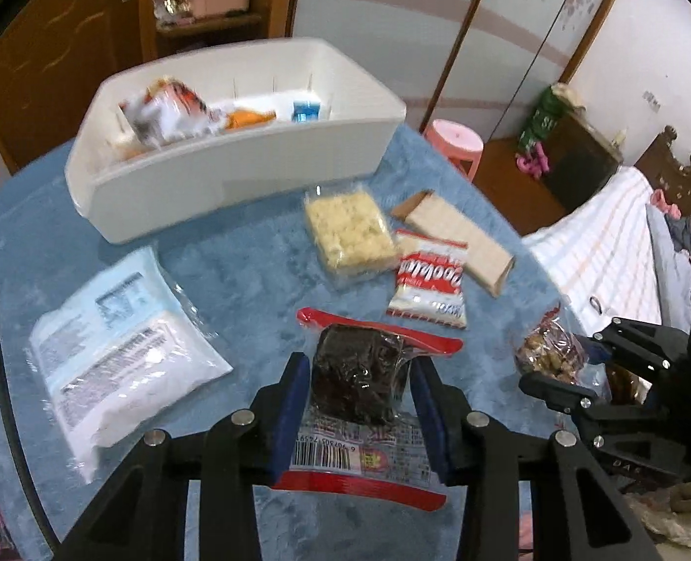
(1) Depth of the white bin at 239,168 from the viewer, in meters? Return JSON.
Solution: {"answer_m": 0.223}
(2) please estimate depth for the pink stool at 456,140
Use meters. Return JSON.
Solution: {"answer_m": 1.141}
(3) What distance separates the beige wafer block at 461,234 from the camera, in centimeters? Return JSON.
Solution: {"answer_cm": 28.8}
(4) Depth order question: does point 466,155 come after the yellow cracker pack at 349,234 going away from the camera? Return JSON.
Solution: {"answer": true}
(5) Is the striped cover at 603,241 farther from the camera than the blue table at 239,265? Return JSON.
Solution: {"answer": true}
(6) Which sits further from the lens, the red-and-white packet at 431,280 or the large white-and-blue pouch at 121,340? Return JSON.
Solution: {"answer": "red-and-white packet"}
